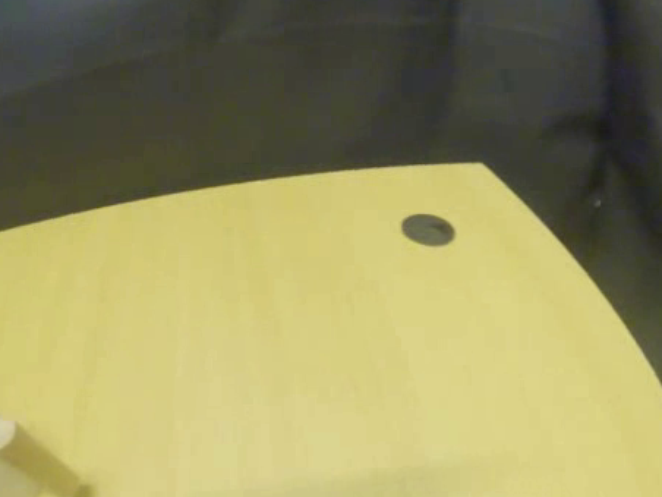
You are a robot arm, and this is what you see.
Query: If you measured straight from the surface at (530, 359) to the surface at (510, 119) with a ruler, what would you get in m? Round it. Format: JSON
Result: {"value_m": 0.41}
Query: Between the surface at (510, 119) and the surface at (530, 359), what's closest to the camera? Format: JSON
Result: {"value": "surface at (530, 359)"}
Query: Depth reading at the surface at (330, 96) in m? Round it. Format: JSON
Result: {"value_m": 0.57}
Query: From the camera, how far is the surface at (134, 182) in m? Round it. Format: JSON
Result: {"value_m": 0.57}
